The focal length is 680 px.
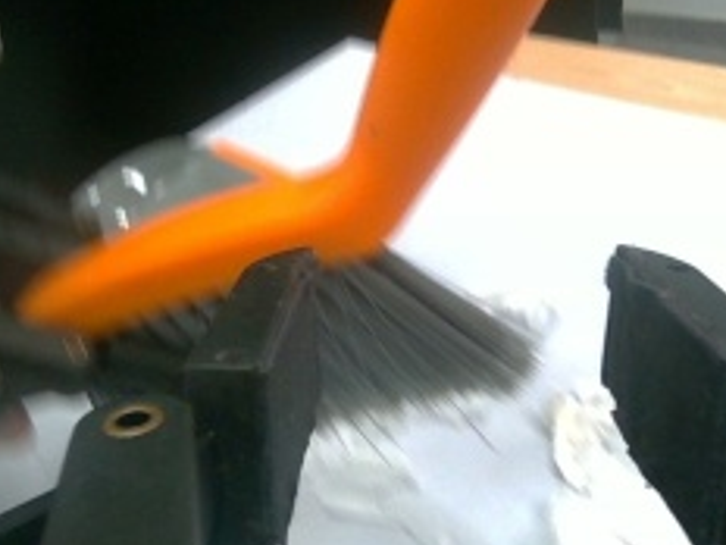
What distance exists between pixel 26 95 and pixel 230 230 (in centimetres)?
85.9

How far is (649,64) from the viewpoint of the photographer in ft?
1.633

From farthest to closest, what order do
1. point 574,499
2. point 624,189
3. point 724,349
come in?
1. point 624,189
2. point 574,499
3. point 724,349

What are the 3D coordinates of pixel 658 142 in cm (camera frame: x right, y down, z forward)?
(17.5, -7.7, 38.9)

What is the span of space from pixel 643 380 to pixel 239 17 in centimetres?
107.5

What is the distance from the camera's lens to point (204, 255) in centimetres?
16.5

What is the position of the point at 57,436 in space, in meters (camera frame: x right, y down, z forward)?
(-0.152, 0.082, 0.351)

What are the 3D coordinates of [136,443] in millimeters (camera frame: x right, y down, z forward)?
(-21, 16, 65)

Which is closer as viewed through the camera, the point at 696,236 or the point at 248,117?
the point at 696,236

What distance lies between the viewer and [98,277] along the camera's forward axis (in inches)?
7.09

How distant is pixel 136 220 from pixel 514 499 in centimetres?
32.8

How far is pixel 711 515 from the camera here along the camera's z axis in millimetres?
74

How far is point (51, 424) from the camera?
0.359m

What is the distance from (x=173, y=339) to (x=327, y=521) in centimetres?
12.0

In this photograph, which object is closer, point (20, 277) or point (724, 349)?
point (724, 349)

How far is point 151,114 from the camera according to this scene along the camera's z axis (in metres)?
1.019

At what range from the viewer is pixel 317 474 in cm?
28.6

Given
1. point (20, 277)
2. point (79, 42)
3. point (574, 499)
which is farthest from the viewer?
point (79, 42)

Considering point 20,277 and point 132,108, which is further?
point 132,108

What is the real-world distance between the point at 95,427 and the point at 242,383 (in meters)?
0.015

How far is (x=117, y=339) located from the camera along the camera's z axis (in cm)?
18.5

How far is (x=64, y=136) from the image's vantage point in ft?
3.078

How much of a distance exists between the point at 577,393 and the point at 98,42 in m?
0.873
